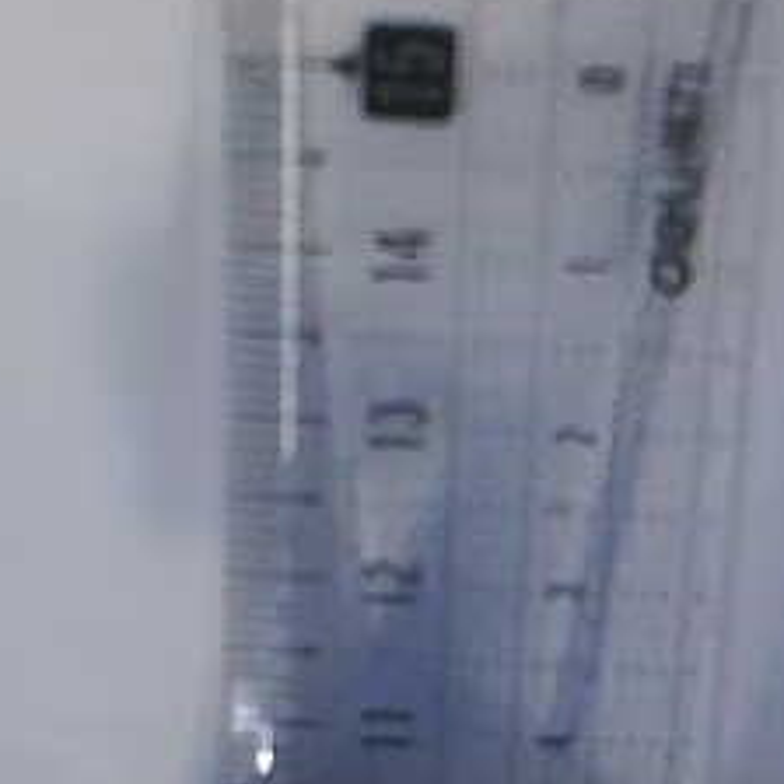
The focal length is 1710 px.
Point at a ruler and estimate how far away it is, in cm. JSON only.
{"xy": [488, 155], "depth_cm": 9.5}
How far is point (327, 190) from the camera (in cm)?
9.6
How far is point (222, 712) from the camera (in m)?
0.117
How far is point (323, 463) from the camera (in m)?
0.103
